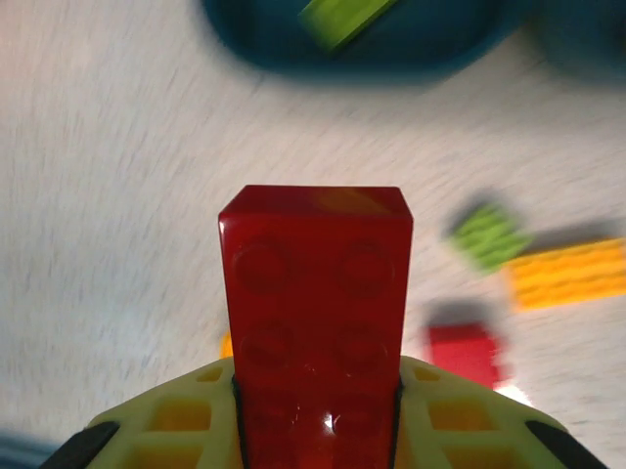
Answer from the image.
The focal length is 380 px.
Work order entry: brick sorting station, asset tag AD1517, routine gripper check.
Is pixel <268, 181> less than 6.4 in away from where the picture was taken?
no
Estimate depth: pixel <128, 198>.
11.3 in
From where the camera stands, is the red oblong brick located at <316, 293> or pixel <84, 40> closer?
the red oblong brick located at <316, 293>
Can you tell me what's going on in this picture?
A gripper holds a red toy brick close to the camera, above a pale surface with a few colourful bricks and dark blue containers in the background.
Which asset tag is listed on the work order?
AD1517
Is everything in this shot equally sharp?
No, the background is quite blurry while the object nearest the camera is clearer.
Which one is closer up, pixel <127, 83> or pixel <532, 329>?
pixel <532, 329>
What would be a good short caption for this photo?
Toy brick in a gripper's grasp
